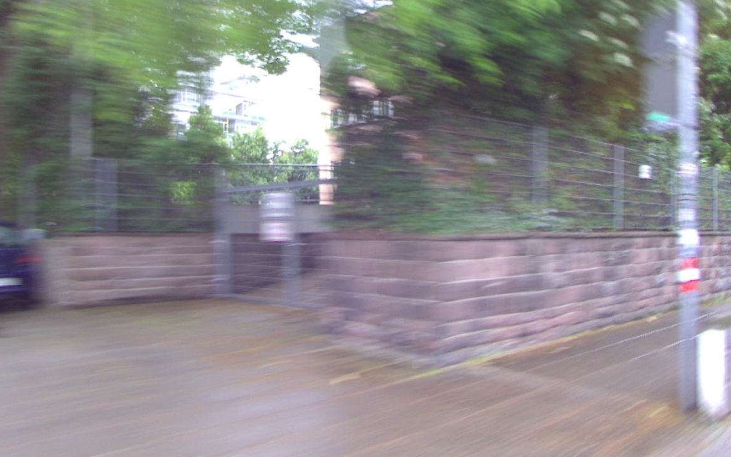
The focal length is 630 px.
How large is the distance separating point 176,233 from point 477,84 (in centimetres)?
676

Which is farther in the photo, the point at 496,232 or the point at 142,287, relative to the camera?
the point at 142,287

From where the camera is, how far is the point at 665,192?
11.5 m

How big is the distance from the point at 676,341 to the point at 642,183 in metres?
3.12

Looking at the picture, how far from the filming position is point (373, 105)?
8.19 meters

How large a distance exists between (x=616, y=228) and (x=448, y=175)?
13.4ft

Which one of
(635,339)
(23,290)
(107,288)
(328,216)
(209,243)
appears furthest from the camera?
(209,243)

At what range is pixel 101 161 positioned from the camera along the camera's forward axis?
1082cm

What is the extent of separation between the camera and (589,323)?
9.19 m

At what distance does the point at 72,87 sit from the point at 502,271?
8101mm

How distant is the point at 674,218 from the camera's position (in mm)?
11806

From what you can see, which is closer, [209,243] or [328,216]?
[328,216]

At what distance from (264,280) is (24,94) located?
6086 mm

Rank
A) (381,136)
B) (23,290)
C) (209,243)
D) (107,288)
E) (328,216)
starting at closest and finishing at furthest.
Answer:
(381,136)
(328,216)
(23,290)
(107,288)
(209,243)

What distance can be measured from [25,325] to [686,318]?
1027cm

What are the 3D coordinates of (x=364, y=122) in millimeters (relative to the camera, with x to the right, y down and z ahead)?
(-23, -1225, 7556)

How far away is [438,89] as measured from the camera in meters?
7.04

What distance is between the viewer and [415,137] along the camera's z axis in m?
7.07

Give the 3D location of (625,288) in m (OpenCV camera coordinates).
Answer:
(3.90, 0.88, 9.95)

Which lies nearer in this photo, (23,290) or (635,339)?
(635,339)

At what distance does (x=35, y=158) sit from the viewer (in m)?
12.4

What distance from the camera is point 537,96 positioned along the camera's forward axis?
8077 mm

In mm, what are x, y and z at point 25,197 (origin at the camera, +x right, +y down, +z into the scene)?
(-7104, -632, 12457)
